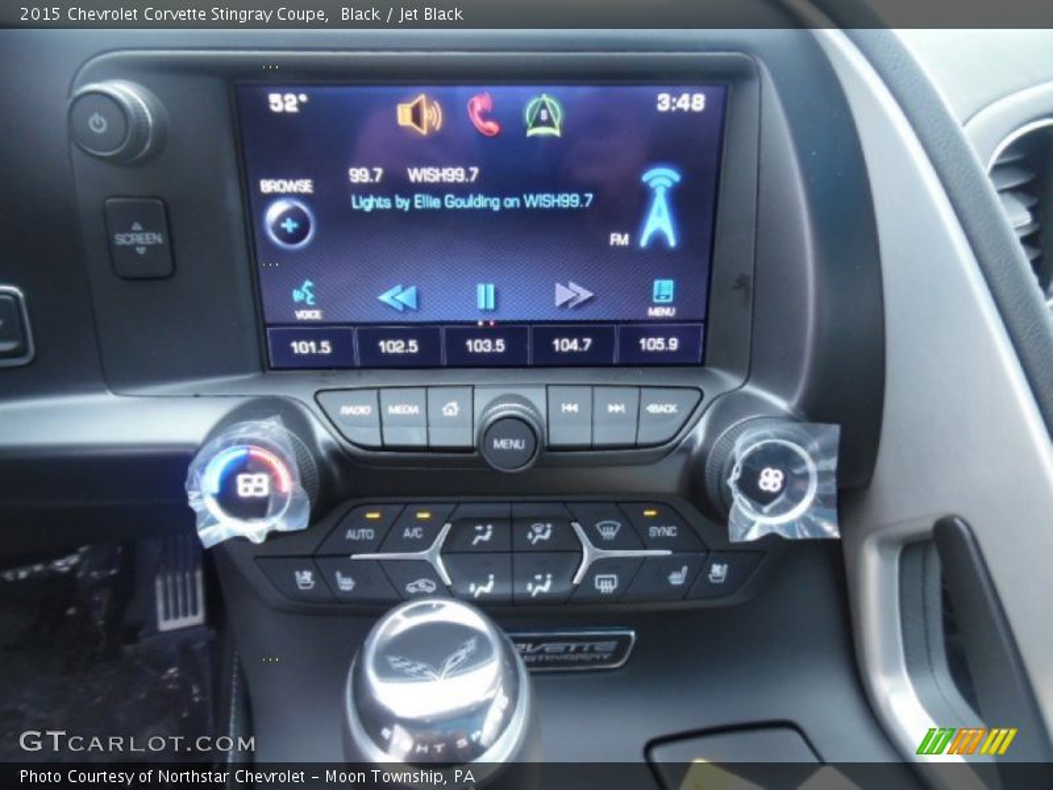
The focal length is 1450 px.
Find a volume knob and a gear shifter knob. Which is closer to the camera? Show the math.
Volume knob: pixel (117, 121), depth ≈ 51.9 cm
Gear shifter knob: pixel (437, 690), depth ≈ 45.9 cm
Depths: 45.9 < 51.9
Closer to the camera: gear shifter knob
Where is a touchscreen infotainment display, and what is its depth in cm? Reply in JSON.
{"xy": [482, 223], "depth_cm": 54.4}
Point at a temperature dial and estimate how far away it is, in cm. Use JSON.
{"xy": [252, 483], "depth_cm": 53.4}
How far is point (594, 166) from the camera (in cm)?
53.8
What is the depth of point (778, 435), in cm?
54.0
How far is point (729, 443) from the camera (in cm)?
54.7
